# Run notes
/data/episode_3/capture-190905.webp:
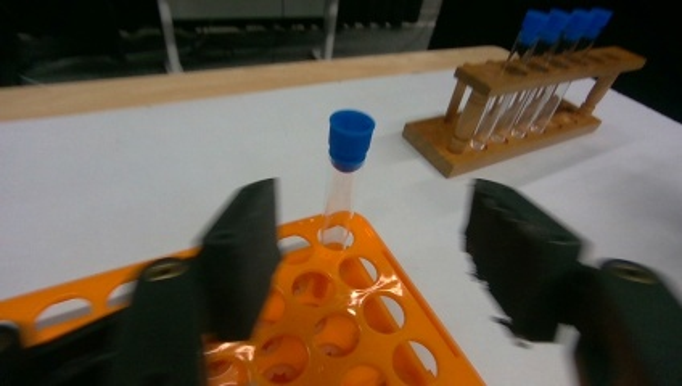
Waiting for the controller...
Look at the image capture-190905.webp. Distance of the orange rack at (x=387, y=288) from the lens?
approx. 15.5 cm
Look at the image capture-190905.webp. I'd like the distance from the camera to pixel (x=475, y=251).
approx. 9.4 cm
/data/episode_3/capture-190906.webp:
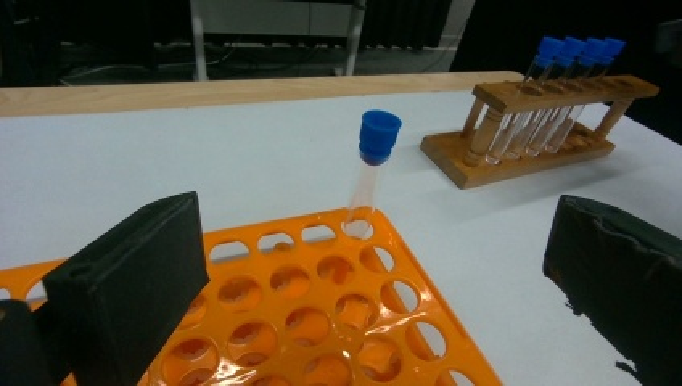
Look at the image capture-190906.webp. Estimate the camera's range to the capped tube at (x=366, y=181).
approx. 16.2 cm
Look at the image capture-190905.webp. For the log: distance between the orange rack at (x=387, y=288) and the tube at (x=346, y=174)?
approx. 5.6 cm
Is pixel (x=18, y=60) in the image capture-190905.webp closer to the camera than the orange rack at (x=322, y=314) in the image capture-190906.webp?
no
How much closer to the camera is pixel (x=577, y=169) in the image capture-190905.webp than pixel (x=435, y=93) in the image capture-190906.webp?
12.6 cm
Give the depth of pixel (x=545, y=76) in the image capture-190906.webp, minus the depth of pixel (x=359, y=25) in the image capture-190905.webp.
-210.5 cm
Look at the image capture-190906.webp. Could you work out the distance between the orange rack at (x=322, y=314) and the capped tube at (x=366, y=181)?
approx. 6.2 cm
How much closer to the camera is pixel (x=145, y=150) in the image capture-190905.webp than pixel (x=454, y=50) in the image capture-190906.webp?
248.8 cm
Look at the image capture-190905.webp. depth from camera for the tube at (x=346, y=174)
approx. 13.7 cm
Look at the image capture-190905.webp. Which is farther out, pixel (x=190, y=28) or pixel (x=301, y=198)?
pixel (x=190, y=28)
